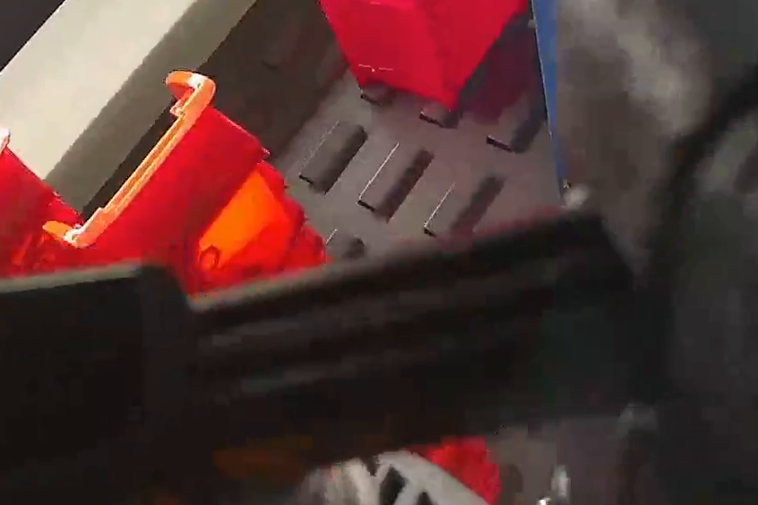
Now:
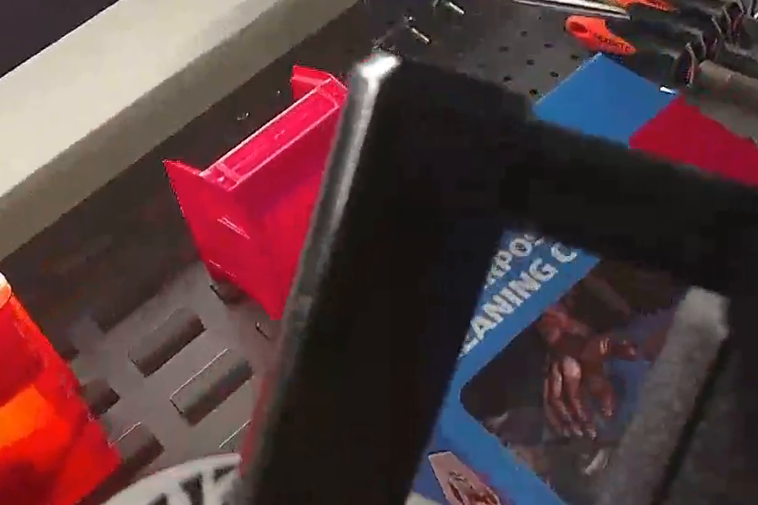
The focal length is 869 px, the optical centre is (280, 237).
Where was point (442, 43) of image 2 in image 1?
out of view
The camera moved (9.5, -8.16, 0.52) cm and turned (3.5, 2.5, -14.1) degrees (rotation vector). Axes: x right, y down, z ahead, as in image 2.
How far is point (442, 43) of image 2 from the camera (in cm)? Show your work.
In image 1: out of view, so can't triangulate
Estimated depth ≈ 71.5 cm
